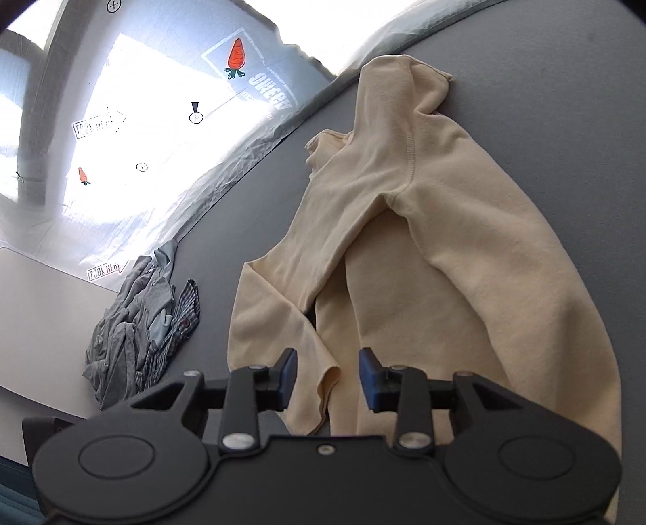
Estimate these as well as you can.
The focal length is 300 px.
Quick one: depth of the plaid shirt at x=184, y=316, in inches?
The plaid shirt at x=184, y=316 sits about 17.5 inches away.
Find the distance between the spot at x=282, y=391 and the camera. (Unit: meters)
0.093 meters or so.
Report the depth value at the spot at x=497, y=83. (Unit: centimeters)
It's about 20.7 centimeters away.
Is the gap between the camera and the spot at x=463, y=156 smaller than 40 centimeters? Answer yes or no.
Yes
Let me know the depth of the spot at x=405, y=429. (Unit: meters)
0.060 meters, roughly.
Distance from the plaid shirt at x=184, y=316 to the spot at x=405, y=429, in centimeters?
Just about 46.0 centimeters.
